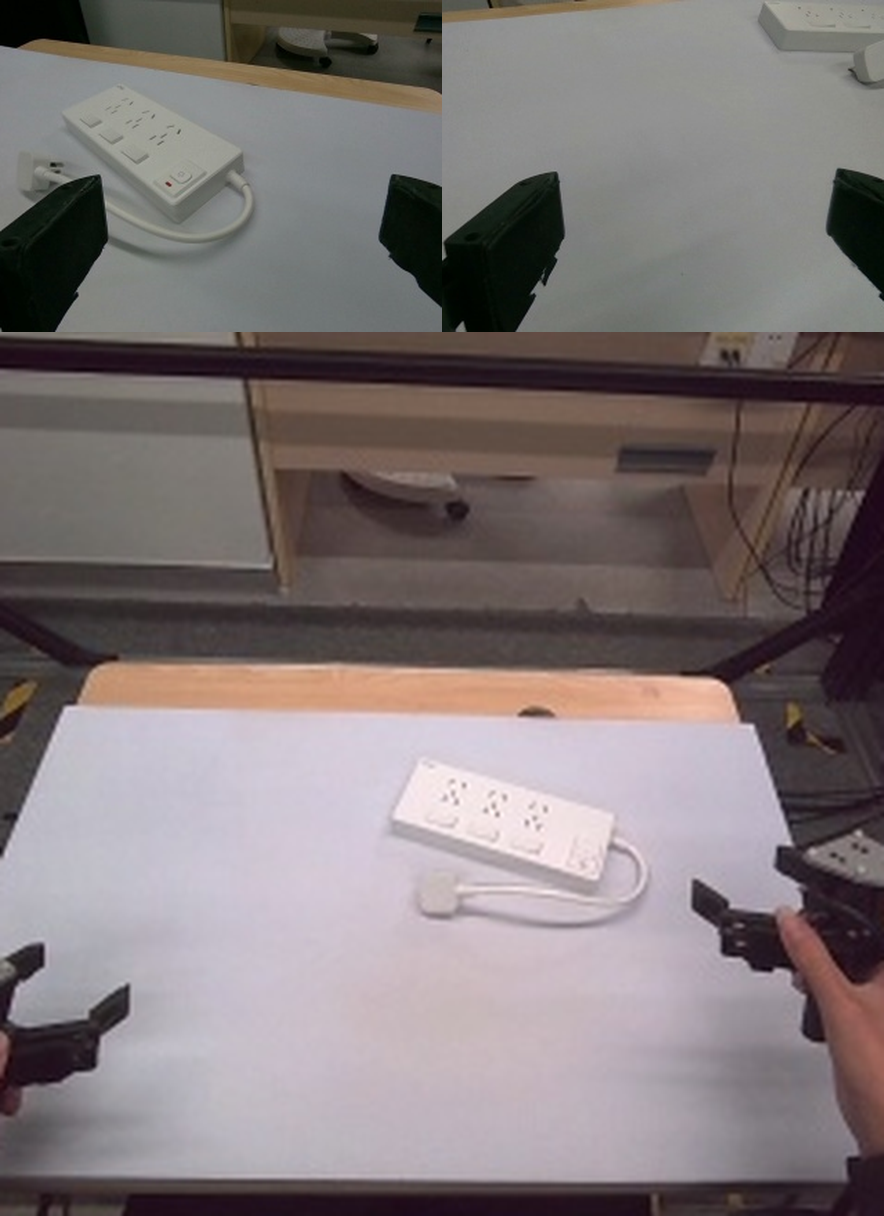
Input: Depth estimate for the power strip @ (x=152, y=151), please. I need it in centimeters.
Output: About 28.4 cm.
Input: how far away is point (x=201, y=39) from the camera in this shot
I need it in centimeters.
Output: About 152.1 cm.
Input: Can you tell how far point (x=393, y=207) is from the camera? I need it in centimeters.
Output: About 8.8 cm.
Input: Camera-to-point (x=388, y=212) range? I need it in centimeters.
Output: About 9.0 cm.
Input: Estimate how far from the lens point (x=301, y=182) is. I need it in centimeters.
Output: About 27.7 cm.
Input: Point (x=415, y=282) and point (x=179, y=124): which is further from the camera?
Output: Point (x=179, y=124).
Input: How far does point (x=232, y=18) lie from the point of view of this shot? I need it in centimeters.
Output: About 143.0 cm.
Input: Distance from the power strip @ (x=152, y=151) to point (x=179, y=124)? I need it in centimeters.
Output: About 4.6 cm.
